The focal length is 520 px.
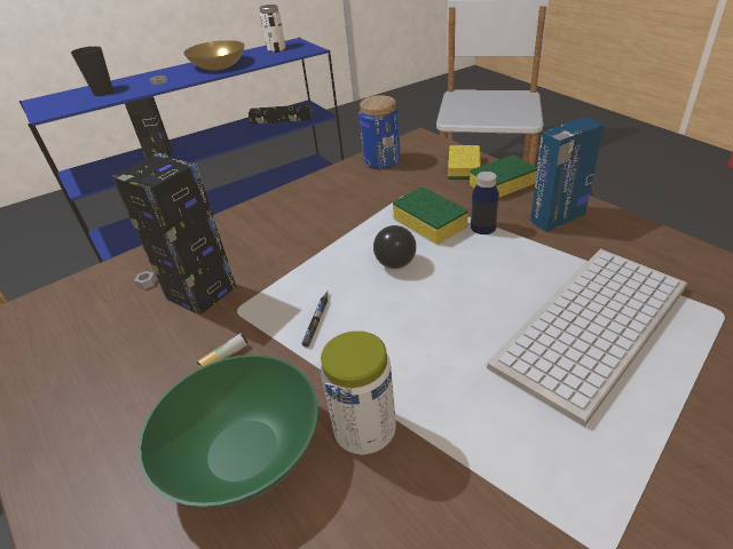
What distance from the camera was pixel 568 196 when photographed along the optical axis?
82.6 centimetres

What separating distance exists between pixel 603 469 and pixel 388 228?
1.409ft

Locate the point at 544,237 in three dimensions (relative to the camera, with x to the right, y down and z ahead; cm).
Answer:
(29.4, -6.2, 83.8)

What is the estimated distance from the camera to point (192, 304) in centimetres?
75.5

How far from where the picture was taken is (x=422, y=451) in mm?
559

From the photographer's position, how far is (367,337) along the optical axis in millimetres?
520

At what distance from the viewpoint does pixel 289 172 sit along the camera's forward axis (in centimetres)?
196.4

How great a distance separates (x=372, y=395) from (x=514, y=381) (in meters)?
0.202

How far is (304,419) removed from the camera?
22.63 inches

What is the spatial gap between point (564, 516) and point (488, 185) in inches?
19.30

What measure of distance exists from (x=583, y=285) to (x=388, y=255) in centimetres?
28.1

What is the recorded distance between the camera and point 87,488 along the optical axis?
566 mm

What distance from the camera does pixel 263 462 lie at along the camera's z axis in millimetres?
564

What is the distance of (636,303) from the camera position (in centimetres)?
67.5

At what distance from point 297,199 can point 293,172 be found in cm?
100.1

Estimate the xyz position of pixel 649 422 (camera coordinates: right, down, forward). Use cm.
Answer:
(31.3, 16.4, 55.5)

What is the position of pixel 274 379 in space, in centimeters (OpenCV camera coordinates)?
(-10.7, 12.2, 61.4)

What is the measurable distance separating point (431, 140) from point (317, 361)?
671 mm
